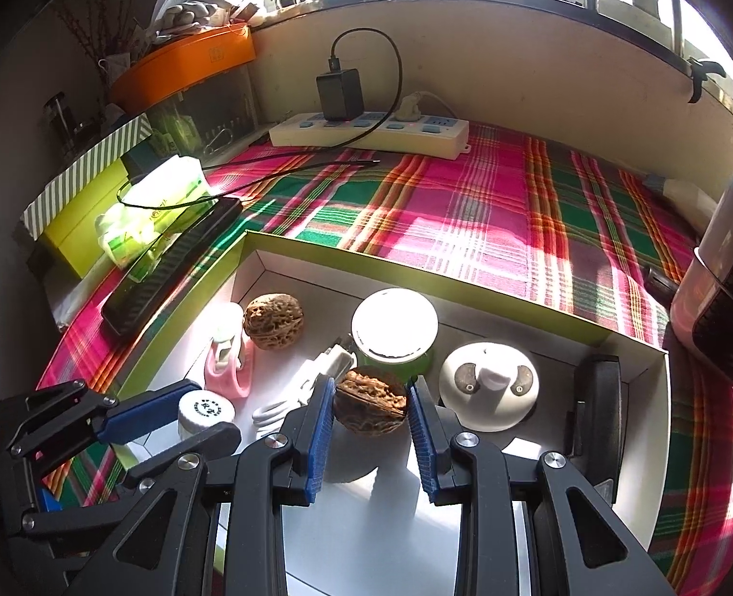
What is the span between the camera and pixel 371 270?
0.143 metres

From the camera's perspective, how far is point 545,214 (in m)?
0.205

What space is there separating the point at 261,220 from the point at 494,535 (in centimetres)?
25.4

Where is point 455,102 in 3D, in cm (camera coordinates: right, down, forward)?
(12.4, -27.5, 33.4)

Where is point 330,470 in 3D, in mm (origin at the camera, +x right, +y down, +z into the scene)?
(-16, 74, 111)

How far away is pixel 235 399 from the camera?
0.135 meters

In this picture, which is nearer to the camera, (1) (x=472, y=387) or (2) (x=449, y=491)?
(2) (x=449, y=491)

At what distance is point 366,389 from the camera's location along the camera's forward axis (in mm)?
107

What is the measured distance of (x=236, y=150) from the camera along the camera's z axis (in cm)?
38.7

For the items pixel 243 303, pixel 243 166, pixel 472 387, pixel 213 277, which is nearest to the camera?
pixel 472 387

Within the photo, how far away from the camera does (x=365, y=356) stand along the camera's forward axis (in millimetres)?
115

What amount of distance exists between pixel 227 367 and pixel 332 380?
5.3 cm

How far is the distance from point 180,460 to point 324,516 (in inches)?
2.66

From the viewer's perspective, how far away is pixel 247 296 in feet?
0.586

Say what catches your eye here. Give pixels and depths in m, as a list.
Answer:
- walnut (371, 407): 0.103 m
- green-based cap (395, 331): 0.115 m

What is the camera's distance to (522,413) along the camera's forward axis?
10.4 centimetres

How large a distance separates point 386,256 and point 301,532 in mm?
162

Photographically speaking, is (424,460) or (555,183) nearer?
(424,460)
